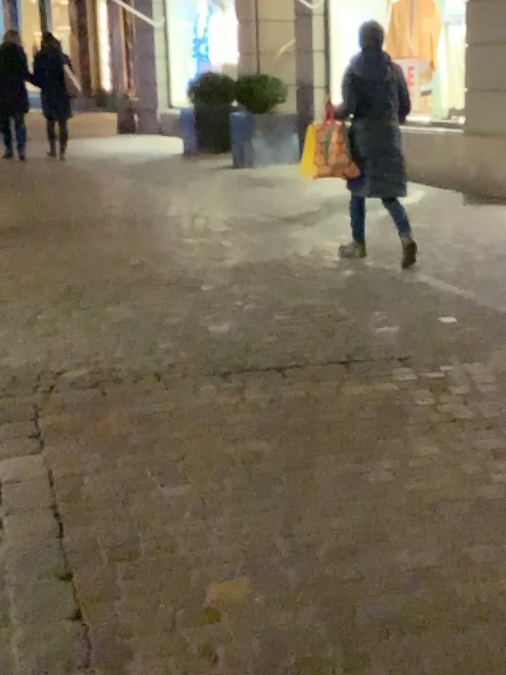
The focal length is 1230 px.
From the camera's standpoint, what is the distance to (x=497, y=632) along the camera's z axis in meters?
2.75

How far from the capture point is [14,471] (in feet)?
12.9

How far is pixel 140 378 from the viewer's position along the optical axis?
16.0 ft

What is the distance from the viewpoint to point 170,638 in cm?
282

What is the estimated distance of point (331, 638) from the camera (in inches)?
109

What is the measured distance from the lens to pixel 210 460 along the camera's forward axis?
13.0 ft

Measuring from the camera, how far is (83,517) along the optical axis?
353cm

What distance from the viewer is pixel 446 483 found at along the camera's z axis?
3.68m
